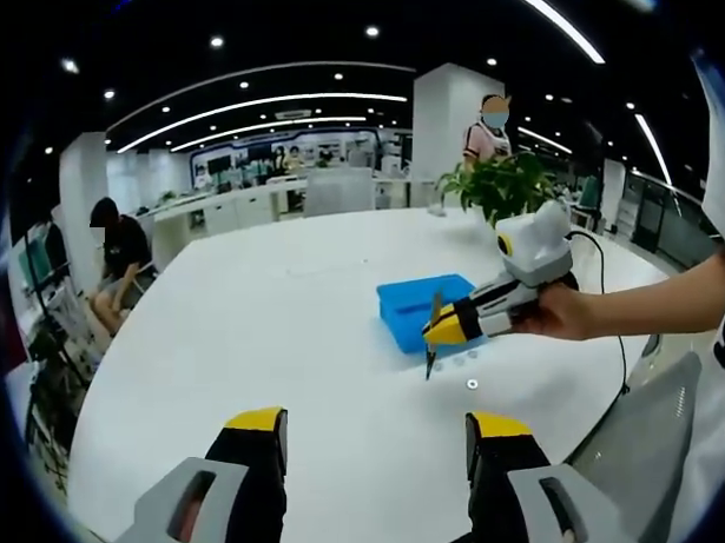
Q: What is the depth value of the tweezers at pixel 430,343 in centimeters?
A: 26.4 cm
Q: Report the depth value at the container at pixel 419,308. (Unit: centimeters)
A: 44.1 cm
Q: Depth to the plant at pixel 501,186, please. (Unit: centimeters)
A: 59.8 cm
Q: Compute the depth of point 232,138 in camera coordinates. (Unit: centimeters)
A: 452.9 cm
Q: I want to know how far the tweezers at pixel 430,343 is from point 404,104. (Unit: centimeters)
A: 582.9 cm
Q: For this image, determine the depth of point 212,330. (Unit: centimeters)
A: 40.5 cm
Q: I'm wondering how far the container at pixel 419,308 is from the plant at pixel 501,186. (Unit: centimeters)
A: 45.2 cm
